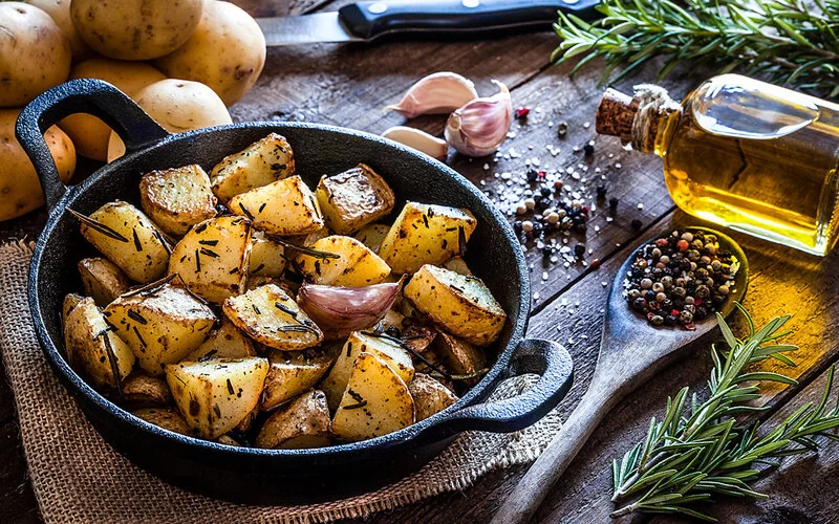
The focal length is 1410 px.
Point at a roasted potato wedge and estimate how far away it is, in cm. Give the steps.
Position in the image: (160, 325)
Edges: (108, 322), (212, 326)
Size in the image = √((212 − 108)² + (326 − 322)²) = 104 px
Real size ≈ 3.9 cm
Distance = focal length × real size / size in the image = 1410 × 3.9 / 104 = 52.9 cm
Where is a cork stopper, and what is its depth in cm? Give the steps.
Position in the image: (616, 114)
Edges: (615, 135), (617, 91)
Size in the image = √((617 − 615)² + (135 − 91)²) = 44 px
Real size ≈ 2.1 cm
Distance = focal length × real size / size in the image = 1410 × 2.1 / 44 = 67.3 cm
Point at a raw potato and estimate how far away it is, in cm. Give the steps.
Position in the image: (176, 109)
Edges: (111, 132), (220, 99)
Size in the image = √((220 − 111)² + (132 − 99)²) = 114 px
Real size ≈ 5.2 cm
Distance = focal length × real size / size in the image = 1410 × 5.2 / 114 = 64.3 cm
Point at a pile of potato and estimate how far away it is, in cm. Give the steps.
Position in the image: (279, 303)
Edges: (68, 297), (506, 315)
Size in the image = √((506 − 68)² + (315 − 297)²) = 438 px
Real size ≈ 17.1 cm
Distance = focal length × real size / size in the image = 1410 × 17.1 / 438 = 55.0 cm
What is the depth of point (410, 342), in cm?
55.0
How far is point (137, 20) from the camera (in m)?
0.645
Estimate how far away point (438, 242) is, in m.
0.580
